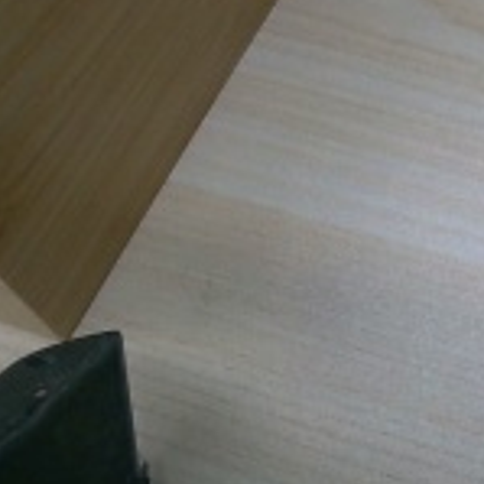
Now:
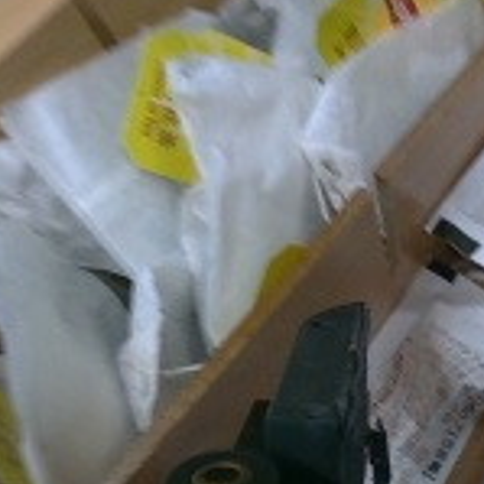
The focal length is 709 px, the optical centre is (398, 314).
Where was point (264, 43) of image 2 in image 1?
out of view
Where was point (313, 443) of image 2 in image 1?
on the gripper
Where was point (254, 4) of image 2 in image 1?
out of view
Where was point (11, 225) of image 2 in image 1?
out of view
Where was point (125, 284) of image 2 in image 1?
out of view
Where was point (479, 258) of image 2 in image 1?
out of view
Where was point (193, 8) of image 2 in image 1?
out of view
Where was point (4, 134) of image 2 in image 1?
out of view
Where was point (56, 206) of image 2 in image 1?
out of view
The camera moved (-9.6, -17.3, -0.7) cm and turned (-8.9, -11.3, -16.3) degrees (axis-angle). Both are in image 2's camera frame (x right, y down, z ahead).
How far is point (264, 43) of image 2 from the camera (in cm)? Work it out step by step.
Match in image 1: out of view, so can't triangulate
Depth by eye ~ 15.2 cm
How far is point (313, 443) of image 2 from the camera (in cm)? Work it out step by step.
Match in image 1: it moves with the camera, so can't triangulate
Depth by eye ~ 6.7 cm
